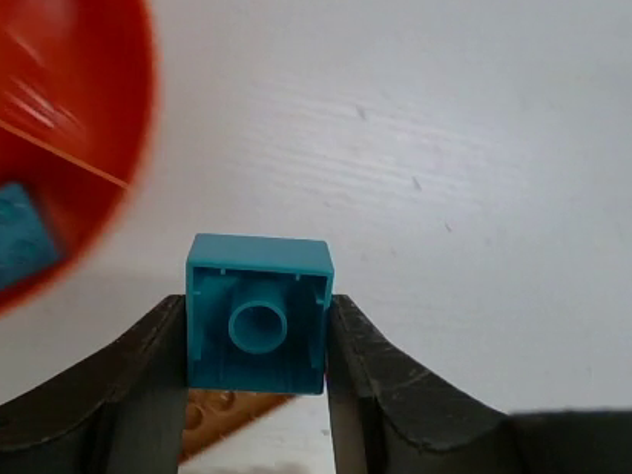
The depth of pixel (108, 402) is 80 millimetres.
The distance from the camera to pixel (548, 252) comes out to 300 millimetres.
Pixel (566, 445) is at a depth of 33 millimetres.
The segment joining pixel (149, 255) and pixel (566, 445) has a length of 240 millimetres.
Of pixel (497, 152) and pixel (37, 258), the one farther from the camera is pixel (497, 152).
